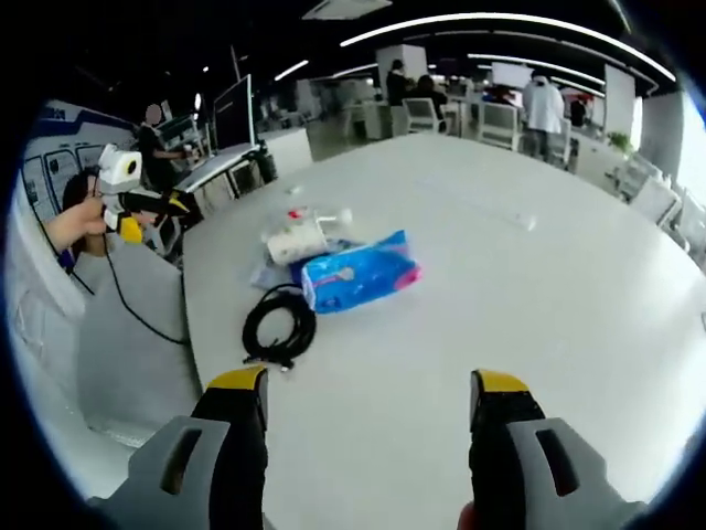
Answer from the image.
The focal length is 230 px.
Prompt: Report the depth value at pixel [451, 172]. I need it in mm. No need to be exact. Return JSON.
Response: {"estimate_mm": 595}

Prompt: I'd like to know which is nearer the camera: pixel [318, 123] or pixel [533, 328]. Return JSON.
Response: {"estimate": "pixel [533, 328]"}

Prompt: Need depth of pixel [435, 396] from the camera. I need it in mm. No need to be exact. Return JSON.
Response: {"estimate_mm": 199}

